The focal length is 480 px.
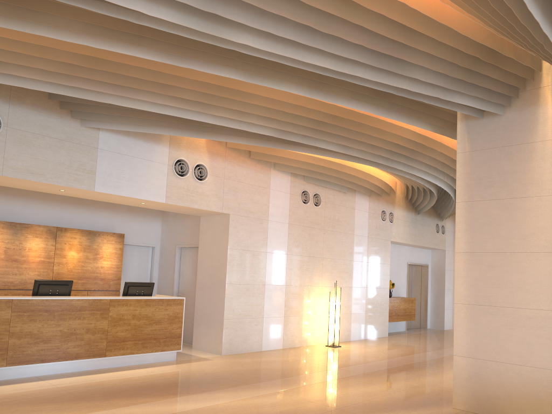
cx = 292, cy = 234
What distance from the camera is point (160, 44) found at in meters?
4.60

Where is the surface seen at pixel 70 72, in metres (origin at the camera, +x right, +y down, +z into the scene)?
(-2.54, -1.85, 5.46)

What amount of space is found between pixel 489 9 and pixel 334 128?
11.1 ft

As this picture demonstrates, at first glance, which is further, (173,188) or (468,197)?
(173,188)

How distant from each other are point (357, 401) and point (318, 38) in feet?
13.6

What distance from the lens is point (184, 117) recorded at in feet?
20.7

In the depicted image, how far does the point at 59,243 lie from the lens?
8.78 m

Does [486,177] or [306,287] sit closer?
[486,177]

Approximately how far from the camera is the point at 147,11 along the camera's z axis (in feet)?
12.5

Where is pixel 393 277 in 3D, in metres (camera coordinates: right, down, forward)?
(3.01, 1.29, 14.21)

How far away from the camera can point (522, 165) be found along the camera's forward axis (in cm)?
548

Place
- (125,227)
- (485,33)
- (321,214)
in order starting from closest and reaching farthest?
1. (485,33)
2. (125,227)
3. (321,214)

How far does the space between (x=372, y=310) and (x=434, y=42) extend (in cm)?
857

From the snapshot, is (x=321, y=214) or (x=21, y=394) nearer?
(x=21, y=394)

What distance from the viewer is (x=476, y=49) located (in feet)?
16.2

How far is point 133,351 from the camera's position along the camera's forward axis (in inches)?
292

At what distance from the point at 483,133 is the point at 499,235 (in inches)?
50.2

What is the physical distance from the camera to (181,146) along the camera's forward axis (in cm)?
817

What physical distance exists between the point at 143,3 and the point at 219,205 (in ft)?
16.9

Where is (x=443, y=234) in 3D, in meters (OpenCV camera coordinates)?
(4.95, 0.01, 15.63)

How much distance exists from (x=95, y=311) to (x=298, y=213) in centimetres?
480

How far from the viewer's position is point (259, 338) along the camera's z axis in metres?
9.39

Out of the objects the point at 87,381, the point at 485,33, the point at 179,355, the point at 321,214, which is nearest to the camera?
the point at 485,33
